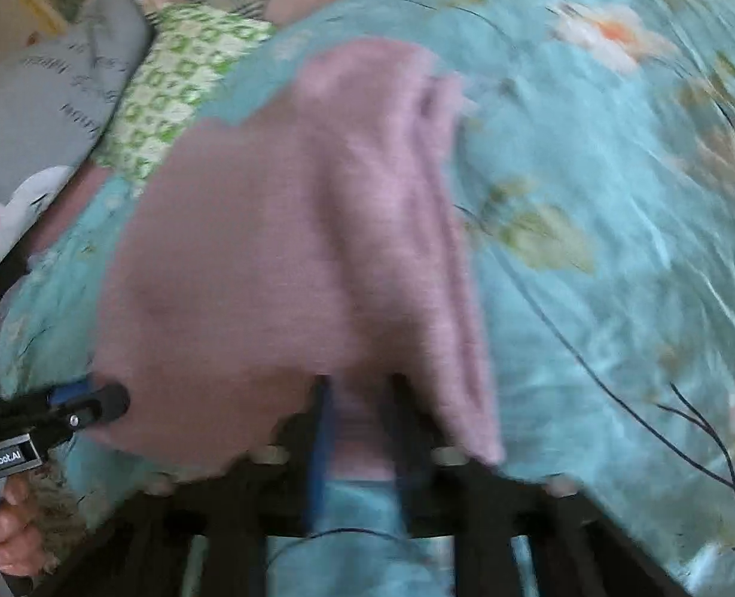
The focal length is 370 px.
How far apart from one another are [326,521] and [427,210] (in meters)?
0.122

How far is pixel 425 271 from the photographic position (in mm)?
120

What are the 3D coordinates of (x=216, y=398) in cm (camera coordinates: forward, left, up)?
(14.2, 6.3, -4.2)

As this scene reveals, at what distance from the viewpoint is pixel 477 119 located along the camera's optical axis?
0.196m

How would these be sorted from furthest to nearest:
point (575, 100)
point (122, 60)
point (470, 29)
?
point (122, 60) > point (470, 29) > point (575, 100)

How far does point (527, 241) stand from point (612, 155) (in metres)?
0.075

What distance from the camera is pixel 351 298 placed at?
0.129 m

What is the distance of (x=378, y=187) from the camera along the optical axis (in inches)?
5.00

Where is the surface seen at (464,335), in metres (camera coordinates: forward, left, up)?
(0.118, -0.032, -0.012)

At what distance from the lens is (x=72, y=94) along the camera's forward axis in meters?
0.391

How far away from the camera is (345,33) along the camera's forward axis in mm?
331

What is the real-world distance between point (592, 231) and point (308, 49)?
0.384 metres

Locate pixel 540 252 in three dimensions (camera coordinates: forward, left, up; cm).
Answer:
(14.3, -7.3, 1.9)

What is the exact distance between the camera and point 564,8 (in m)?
0.202

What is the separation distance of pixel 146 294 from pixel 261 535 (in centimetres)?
15.7

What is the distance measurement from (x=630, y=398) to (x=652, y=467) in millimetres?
26

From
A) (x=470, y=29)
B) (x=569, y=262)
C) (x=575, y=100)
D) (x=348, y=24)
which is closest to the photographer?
(x=569, y=262)

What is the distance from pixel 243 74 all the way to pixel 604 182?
1.579 ft

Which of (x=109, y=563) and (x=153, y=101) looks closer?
(x=109, y=563)

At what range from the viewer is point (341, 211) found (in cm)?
13.3

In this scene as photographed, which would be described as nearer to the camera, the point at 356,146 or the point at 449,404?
the point at 449,404

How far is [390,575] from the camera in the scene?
3.84 inches
